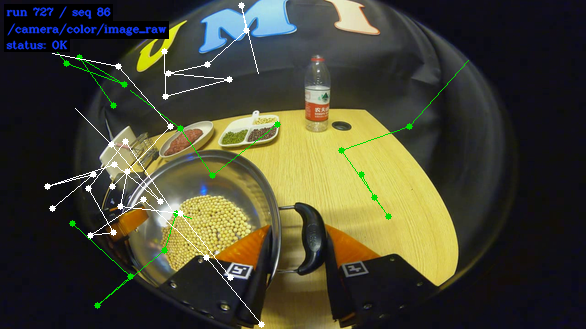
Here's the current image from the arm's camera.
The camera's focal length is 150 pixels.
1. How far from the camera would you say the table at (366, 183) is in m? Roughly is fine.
0.23 m
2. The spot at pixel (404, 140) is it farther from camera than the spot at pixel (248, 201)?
yep
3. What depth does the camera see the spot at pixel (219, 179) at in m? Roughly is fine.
0.21 m
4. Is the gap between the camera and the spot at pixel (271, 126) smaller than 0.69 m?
yep
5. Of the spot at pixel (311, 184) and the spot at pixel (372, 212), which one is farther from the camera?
the spot at pixel (311, 184)
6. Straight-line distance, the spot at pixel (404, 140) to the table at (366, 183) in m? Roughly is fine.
0.45 m
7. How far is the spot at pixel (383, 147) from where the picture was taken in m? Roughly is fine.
0.30 m
